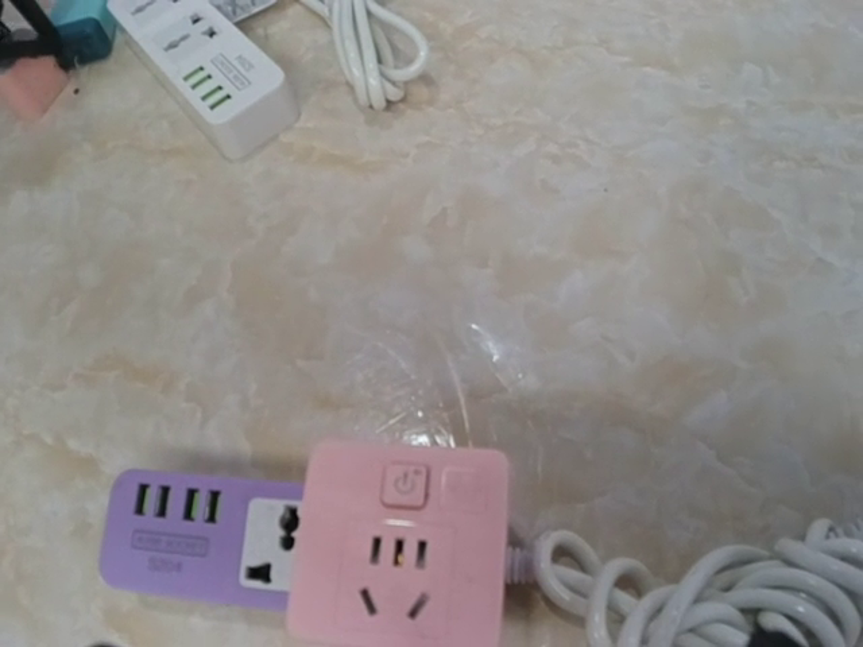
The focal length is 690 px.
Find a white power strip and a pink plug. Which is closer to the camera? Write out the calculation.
White power strip: at (235, 93), depth ≈ 34.3 cm
Pink plug: at (399, 566), depth ≈ 18.1 cm
Depths: 18.1 < 34.3
Closer: pink plug
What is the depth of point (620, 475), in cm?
27.5
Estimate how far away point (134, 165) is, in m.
0.370
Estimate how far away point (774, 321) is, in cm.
29.5
